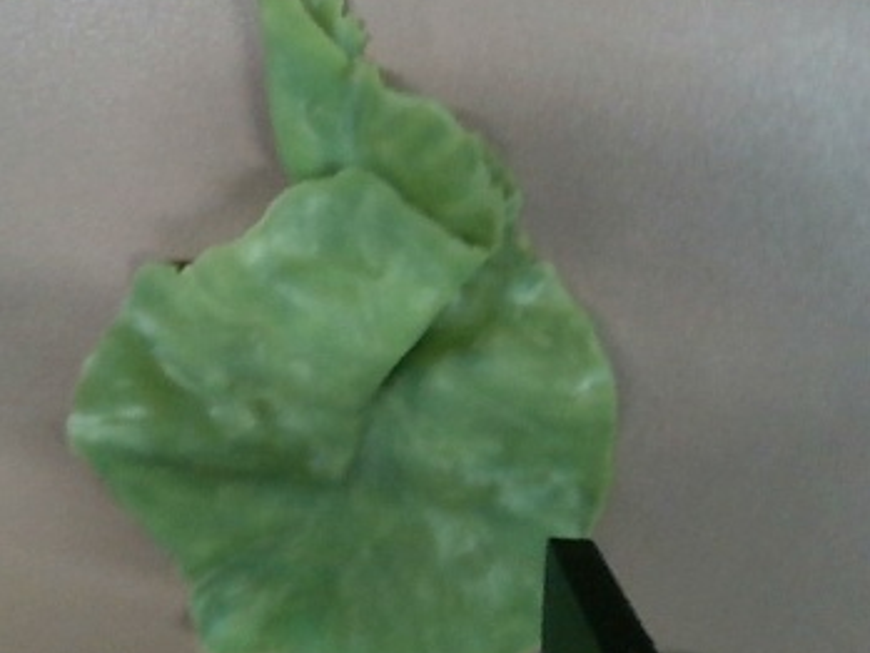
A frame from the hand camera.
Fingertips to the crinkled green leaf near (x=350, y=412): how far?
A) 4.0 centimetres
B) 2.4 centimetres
A

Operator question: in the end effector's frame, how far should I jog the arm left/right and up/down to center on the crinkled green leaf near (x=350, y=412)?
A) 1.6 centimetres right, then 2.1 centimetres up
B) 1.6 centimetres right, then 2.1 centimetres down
A

